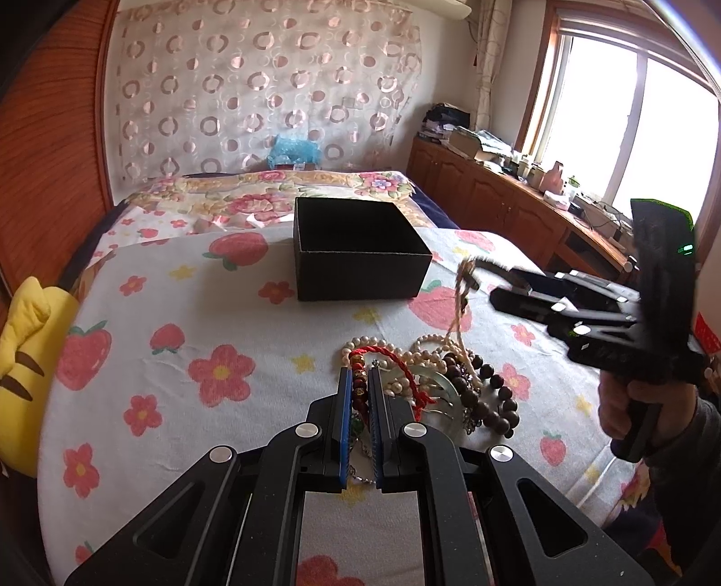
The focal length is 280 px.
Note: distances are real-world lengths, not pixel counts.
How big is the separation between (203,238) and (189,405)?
9.28 inches

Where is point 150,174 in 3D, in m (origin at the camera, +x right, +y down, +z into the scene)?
(-1.541, -0.900, 1.478)

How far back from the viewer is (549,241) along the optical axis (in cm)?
115.7

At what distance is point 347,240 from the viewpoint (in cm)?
35.6

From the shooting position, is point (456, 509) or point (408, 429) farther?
point (408, 429)

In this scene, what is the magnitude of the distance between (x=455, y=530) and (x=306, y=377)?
177 millimetres

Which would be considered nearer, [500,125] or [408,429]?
[408,429]

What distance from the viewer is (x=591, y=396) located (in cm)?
22.3

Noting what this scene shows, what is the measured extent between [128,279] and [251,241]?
167 mm

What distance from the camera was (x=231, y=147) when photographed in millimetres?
1644

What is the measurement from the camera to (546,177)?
1302 millimetres

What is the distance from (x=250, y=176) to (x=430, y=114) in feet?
5.156

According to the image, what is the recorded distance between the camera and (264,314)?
243 millimetres

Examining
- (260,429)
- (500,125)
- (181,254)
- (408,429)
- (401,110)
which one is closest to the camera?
(408,429)

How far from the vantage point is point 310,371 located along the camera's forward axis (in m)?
0.207

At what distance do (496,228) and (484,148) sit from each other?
533mm

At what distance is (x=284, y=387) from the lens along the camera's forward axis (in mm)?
191

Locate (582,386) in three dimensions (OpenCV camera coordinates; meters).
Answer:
(0.261, 0.105, 0.235)

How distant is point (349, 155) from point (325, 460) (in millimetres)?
2234

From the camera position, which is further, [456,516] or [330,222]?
[330,222]

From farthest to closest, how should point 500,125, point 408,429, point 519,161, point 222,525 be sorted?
point 500,125 > point 519,161 > point 408,429 > point 222,525

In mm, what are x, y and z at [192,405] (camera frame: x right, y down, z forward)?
(-121, 79, 161)

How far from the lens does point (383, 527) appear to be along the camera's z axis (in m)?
0.124
